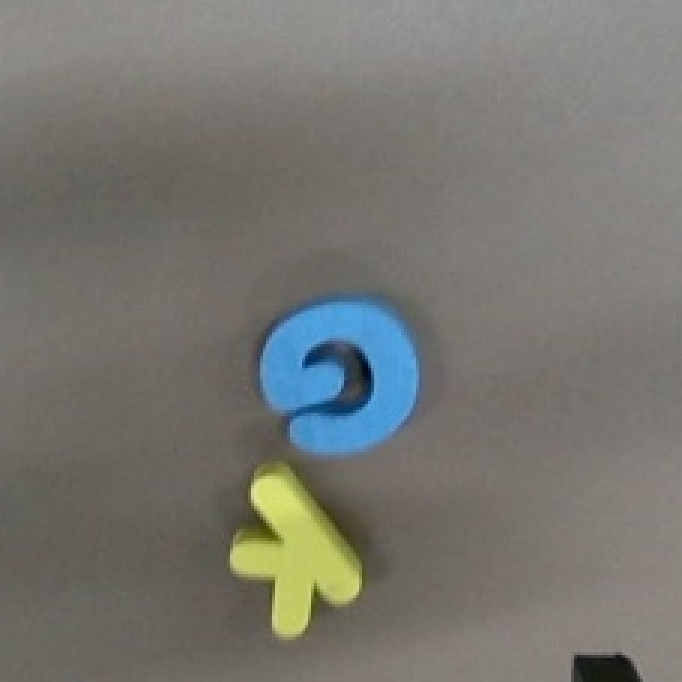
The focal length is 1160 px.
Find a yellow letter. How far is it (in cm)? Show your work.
Location: (294, 551)
Edge pixels: (240, 578), (330, 518)
Size in the image = √((330 - 240)² + (578 - 518)²) = 108 px
Actual size ≈ 2.3 cm
Distance = focal length · actual size / size in the image = 1160 · 2.3 / 108 = 24.7 cm
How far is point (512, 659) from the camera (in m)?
0.252
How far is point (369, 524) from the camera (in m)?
0.245
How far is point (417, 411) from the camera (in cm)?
24.0
